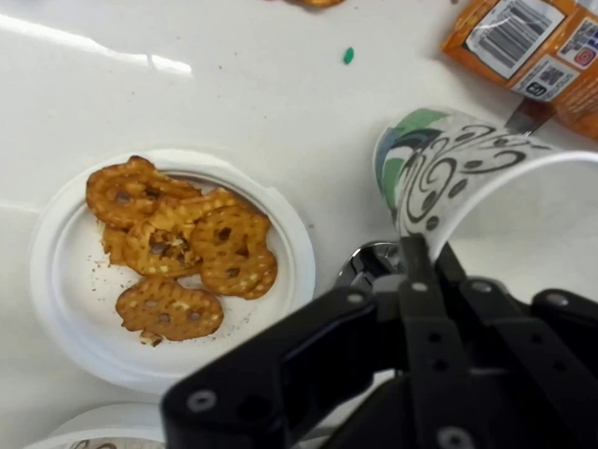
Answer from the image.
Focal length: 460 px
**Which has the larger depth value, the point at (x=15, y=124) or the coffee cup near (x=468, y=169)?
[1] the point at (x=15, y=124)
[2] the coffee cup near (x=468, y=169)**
1

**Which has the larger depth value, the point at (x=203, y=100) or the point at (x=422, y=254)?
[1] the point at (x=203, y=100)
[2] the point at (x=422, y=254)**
1

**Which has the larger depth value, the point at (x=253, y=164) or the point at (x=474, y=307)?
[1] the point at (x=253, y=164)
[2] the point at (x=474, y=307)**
1

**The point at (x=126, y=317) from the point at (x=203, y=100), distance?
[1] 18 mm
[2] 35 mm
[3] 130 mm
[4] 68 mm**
3

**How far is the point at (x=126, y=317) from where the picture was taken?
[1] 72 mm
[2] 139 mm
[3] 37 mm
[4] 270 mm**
4

